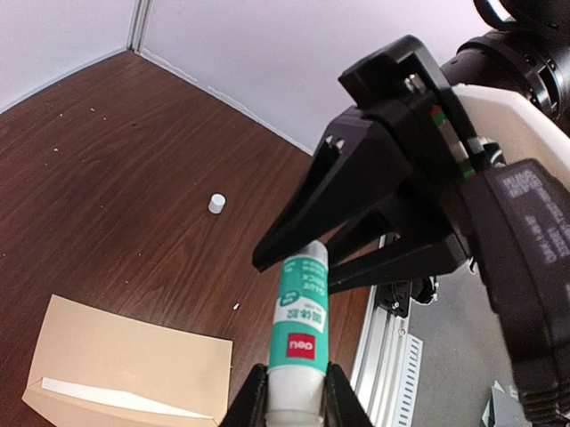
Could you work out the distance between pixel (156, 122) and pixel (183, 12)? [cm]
around 29.8 centimeters

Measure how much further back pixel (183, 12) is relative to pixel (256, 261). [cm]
around 39.9 centimeters

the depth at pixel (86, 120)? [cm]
around 40.2 centimeters

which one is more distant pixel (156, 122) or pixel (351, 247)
pixel (156, 122)

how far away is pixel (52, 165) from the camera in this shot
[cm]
around 33.4 centimeters

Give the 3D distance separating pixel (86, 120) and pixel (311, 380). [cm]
around 52.4 centimeters

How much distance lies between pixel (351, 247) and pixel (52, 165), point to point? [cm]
around 43.0 centimeters

